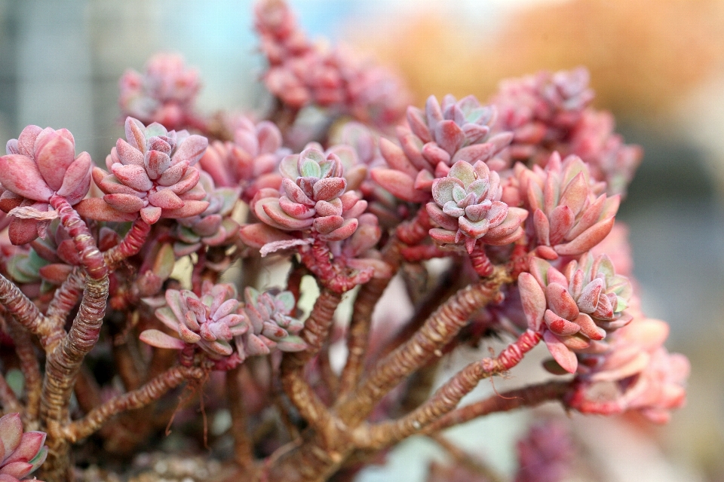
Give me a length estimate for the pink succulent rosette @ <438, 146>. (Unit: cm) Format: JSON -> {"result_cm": 2.9}
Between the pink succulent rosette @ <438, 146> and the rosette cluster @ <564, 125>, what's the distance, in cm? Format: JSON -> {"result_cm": 7.5}
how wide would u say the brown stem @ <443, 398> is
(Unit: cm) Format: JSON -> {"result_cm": 0.5}
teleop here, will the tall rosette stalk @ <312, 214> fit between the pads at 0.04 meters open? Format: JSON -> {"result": true}
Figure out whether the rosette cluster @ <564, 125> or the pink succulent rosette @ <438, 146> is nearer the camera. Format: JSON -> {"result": "pink succulent rosette"}
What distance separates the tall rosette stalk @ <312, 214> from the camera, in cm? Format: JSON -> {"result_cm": 15.9}
